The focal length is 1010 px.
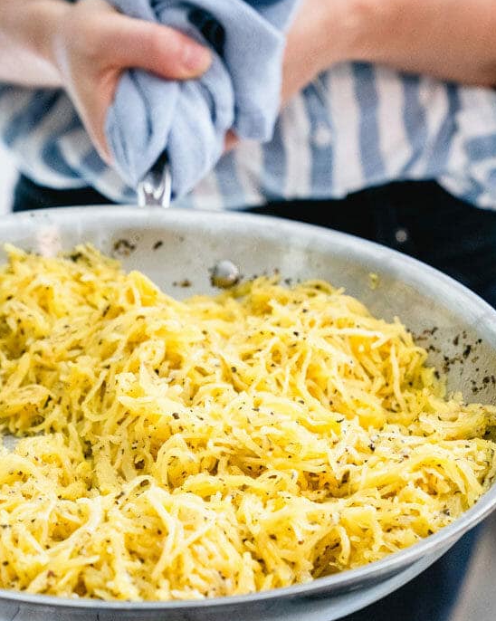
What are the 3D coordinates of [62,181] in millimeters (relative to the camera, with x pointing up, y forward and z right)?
(117, 922, -169)

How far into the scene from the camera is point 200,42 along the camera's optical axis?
2.39 feet

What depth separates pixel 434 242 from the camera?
3.08ft

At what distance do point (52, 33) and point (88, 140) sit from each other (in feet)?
0.45

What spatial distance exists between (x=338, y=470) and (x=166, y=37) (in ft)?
1.05

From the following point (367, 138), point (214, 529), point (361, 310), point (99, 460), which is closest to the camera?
point (214, 529)

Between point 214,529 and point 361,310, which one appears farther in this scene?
point 361,310

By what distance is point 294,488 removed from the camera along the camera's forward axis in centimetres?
55

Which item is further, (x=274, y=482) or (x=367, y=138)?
(x=367, y=138)

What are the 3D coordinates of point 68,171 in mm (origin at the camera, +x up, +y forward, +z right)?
(127, 923, -164)

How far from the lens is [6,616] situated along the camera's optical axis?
451 mm

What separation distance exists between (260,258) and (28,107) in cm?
30

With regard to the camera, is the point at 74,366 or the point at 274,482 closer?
the point at 274,482

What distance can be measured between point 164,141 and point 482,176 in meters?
0.35

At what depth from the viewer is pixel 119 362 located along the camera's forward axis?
64 centimetres

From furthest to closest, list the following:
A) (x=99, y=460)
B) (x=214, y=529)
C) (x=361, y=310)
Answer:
(x=361, y=310)
(x=99, y=460)
(x=214, y=529)

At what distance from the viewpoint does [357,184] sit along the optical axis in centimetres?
90

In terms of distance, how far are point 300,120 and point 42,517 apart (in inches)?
18.9

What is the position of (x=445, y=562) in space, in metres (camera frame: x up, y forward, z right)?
(-0.22, 0.87, 0.17)

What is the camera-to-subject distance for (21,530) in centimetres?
51

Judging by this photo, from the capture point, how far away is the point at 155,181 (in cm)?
73

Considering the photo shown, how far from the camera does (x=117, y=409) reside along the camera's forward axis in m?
0.61

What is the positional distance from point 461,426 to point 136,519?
0.66 ft
